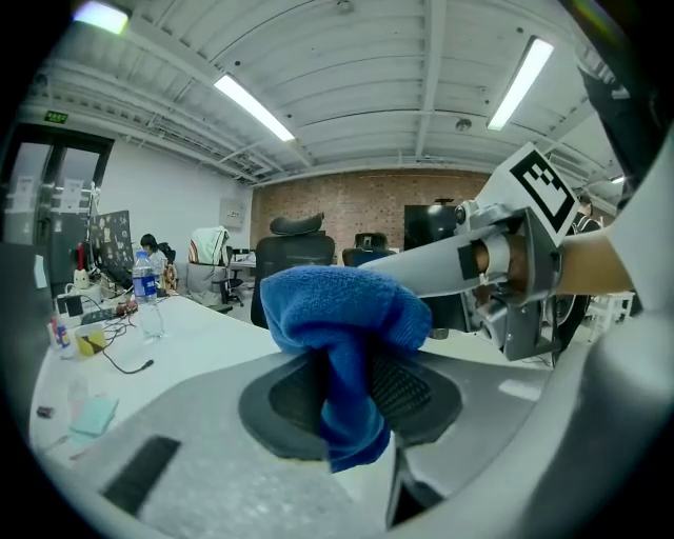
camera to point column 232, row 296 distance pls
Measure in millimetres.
Approximately 2545 millimetres.

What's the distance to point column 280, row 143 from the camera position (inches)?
The camera is 86.5 inches from point column 280, row 143.

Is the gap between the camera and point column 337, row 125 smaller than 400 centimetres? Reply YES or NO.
YES

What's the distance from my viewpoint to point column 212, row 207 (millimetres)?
The camera is 2479 millimetres from point column 212, row 207.

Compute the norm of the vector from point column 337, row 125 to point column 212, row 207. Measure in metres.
Straight line: 2.665 metres.

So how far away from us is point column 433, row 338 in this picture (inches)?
64.9 inches from the camera.

